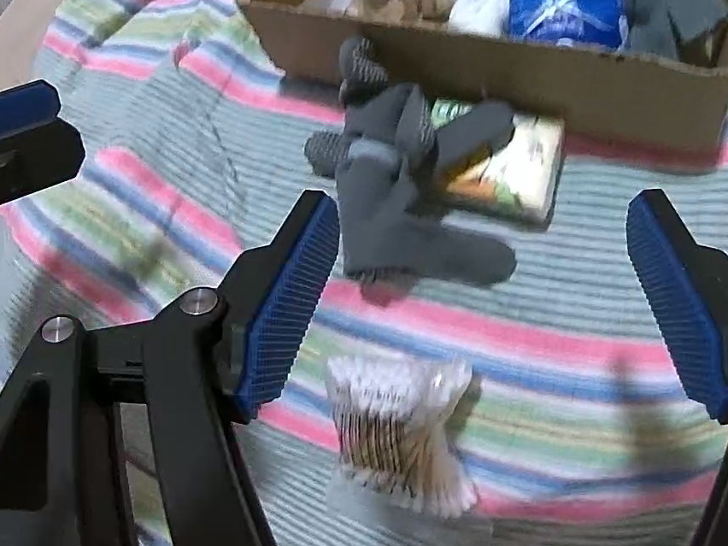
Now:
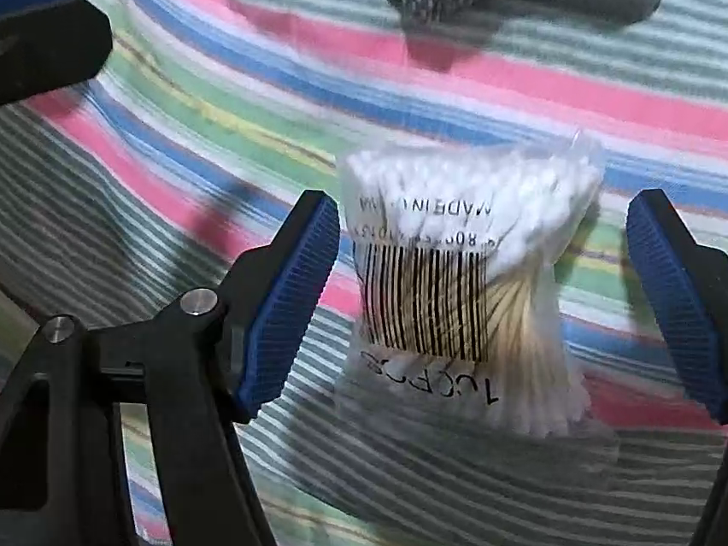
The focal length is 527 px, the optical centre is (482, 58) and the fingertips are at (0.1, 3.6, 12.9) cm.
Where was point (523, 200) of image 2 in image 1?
[424, 391]
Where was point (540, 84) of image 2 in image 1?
[442, 317]
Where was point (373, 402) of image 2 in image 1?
[348, 498]
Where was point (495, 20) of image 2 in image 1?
[412, 279]
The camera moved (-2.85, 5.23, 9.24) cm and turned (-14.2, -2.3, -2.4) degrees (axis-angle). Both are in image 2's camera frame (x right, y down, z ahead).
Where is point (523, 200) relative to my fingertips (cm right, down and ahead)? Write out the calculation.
Match in image 1: (424, 391)
Lens distortion: too large to triangulate
Estimated depth ≈ 11.2 cm
Right of the camera = (x − centre x) × depth ÷ focal length = (523 − 482) × 11.2 ÷ 527 = 0.9 cm
Down from the camera = (y − centre y) × depth ÷ focal length = (200 − 58) × 11.2 ÷ 527 = 3.0 cm
From the fingertips = (right, down, depth) − fingertips = (0.9, 3.0, 11.2) − (0.1, 3.6, 12.9) = (0.8, -0.6, -1.7) cm
Between the fingers? yes
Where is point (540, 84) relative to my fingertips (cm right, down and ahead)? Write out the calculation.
Match in image 1: (442, 317)
Lens distortion: too large to triangulate
Estimated depth ≈ 14.8 cm
Right of the camera = (x − centre x) × depth ÷ focal length = (540 − 482) × 14.8 ÷ 527 = 1.6 cm
Down from the camera = (y − centre y) × depth ÷ focal length = (84 − 58) × 14.8 ÷ 527 = 0.7 cm
From the fingertips = (right, down, depth) − fingertips = (1.6, 0.7, 14.8) − (0.1, 3.6, 12.9) = (1.5, -2.9, 1.9) cm
Between the fingers? no
